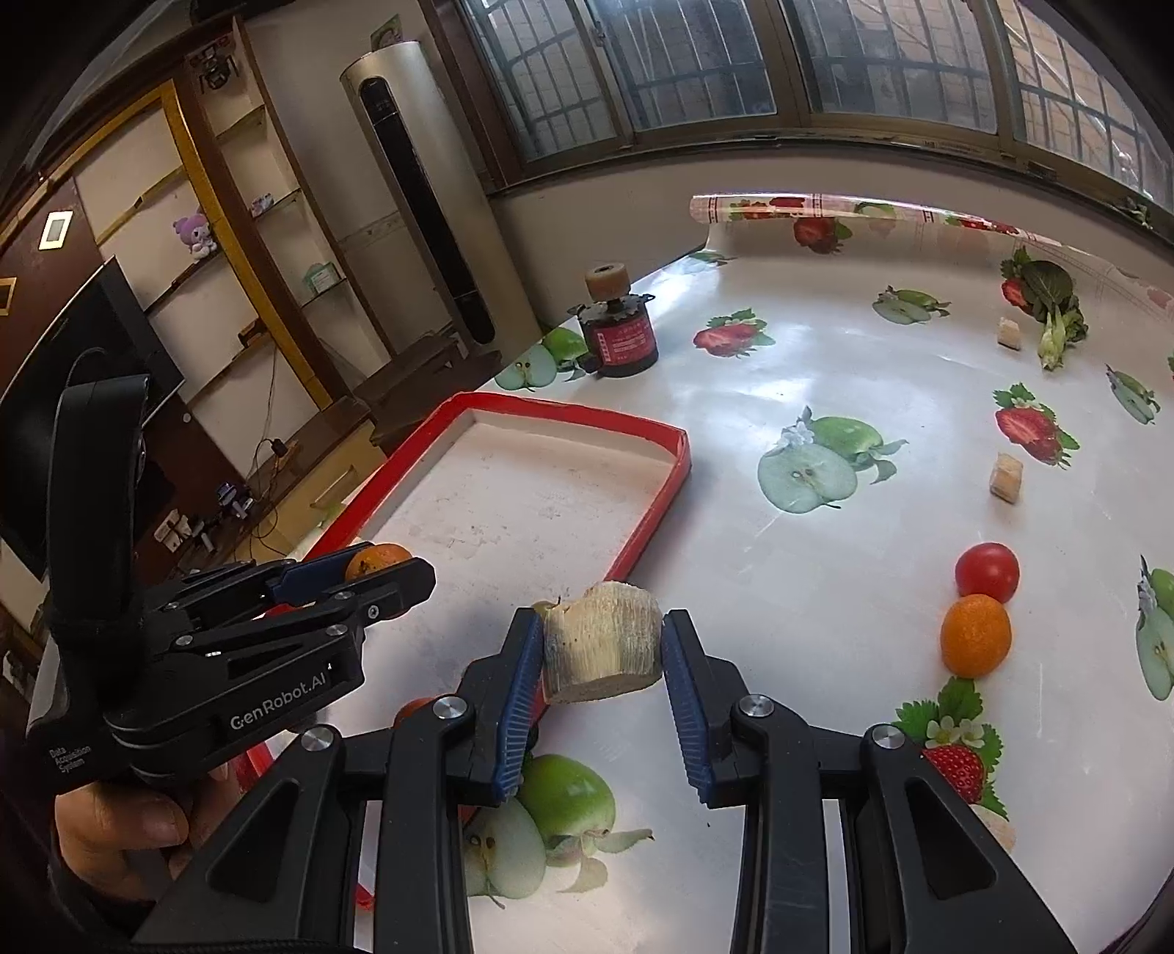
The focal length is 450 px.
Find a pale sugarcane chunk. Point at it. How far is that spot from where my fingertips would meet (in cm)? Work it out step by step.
Where the fingertips would meet: pixel (602, 630), depth ≈ 12.9 cm
Pale sugarcane chunk: pixel (601, 647), depth ≈ 11.4 cm
Ahead = object depth − fingertip depth = 11.4 − 12.9 = -1.5 cm
Right of the fingertips ≈ 0.0 cm
Down from the fingertips ≈ 0.0 cm
Total distance = √(ahead² + right² + down²) = √((-1.5)² + 0.0² + 0.0²) = 1.5 cm
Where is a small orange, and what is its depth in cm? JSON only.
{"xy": [385, 555], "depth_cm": 18.0}
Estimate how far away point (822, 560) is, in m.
0.204
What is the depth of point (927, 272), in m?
0.357
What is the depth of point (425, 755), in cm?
6.3
